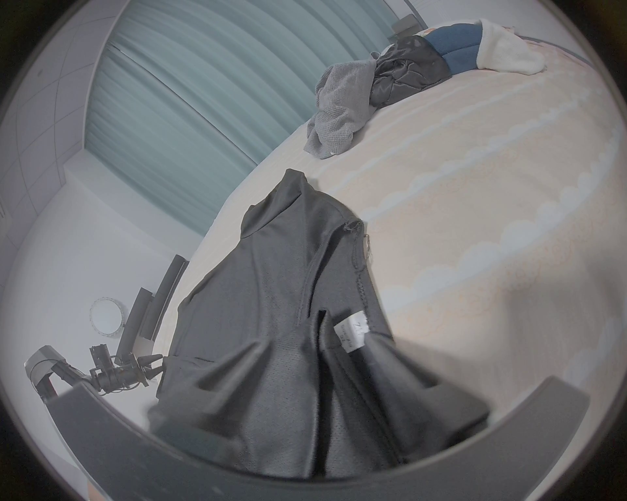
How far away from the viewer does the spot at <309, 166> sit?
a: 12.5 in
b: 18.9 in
a: 12.5 in
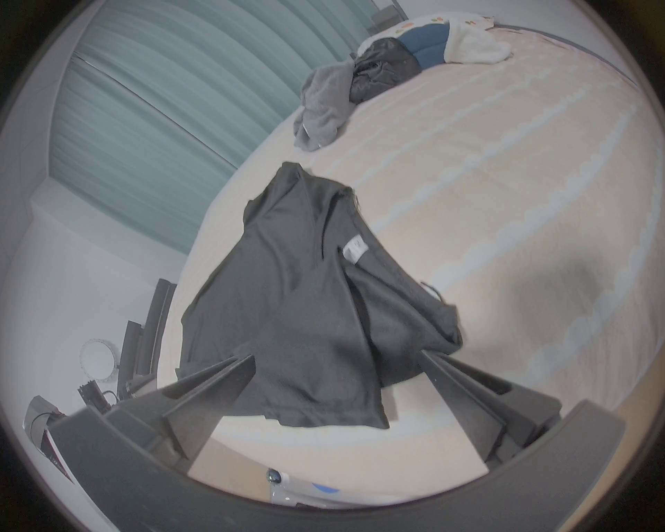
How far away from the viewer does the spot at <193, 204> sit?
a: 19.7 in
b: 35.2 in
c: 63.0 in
c: 63.0 in
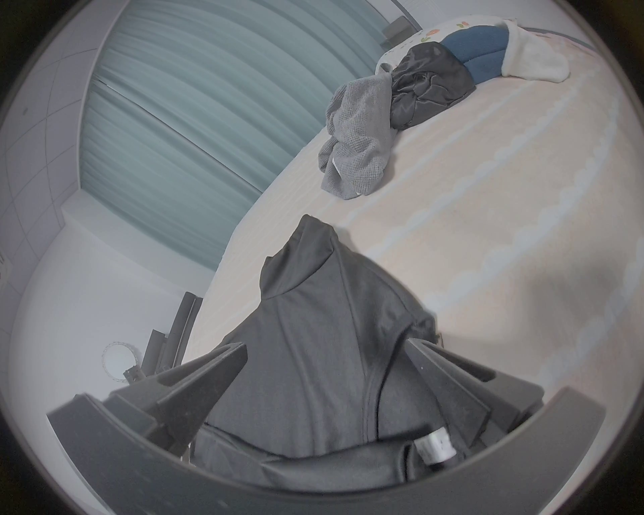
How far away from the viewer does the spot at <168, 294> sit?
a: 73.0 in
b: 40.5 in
a: 73.0 in
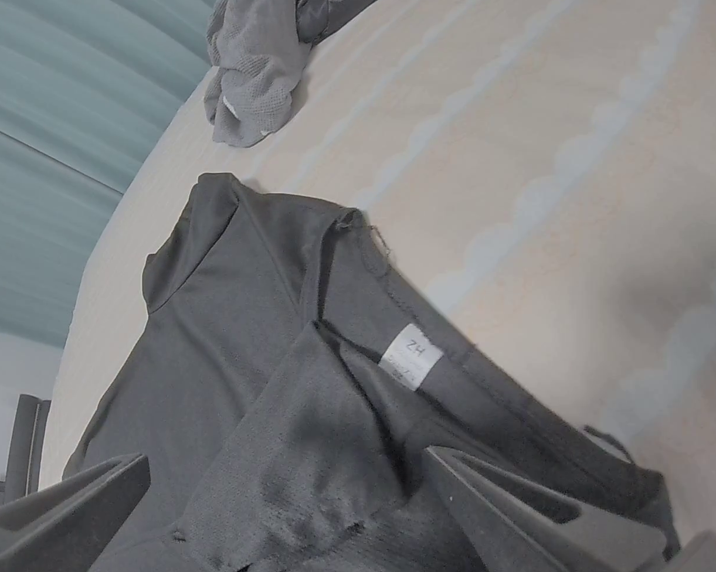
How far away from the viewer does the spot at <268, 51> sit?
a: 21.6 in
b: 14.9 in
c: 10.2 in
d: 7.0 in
c: 10.2 in
